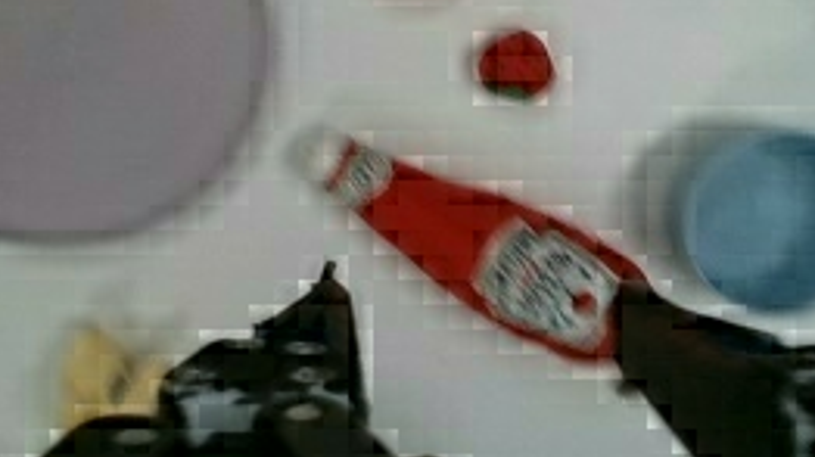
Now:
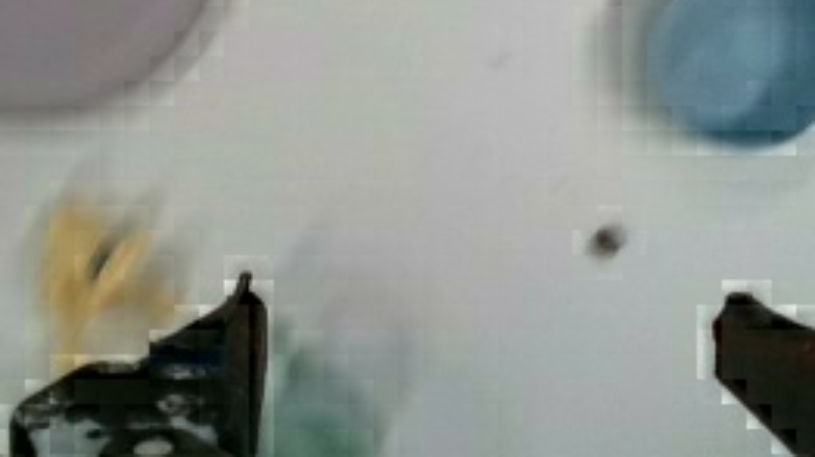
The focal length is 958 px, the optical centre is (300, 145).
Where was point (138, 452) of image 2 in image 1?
on the gripper
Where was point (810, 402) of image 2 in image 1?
on the gripper
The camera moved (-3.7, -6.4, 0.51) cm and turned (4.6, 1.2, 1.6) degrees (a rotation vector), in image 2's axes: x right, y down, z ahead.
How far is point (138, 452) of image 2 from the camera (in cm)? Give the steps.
Match in image 1: it moves with the camera, so can't triangulate
Estimated depth ≈ 10.1 cm
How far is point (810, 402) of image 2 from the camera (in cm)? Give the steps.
Match in image 1: it moves with the camera, so can't triangulate
Estimated depth ≈ 14.1 cm
